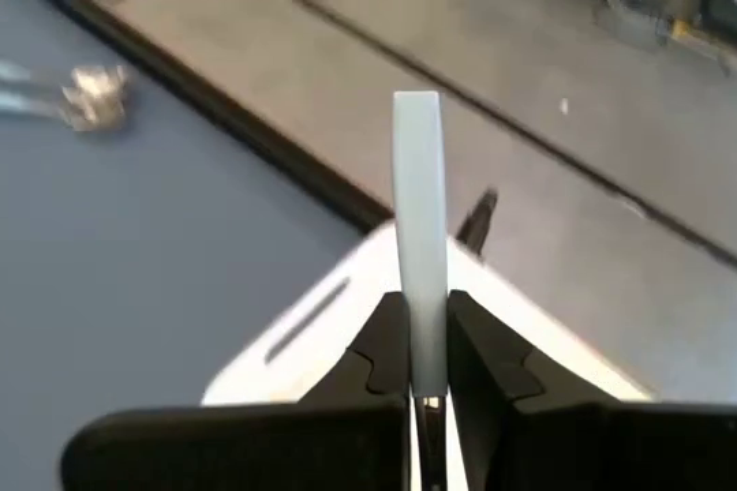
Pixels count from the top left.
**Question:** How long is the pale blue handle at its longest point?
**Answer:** close to 3 inches

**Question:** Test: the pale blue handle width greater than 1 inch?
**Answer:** No

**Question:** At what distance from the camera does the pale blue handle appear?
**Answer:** The depth is 5 inches.

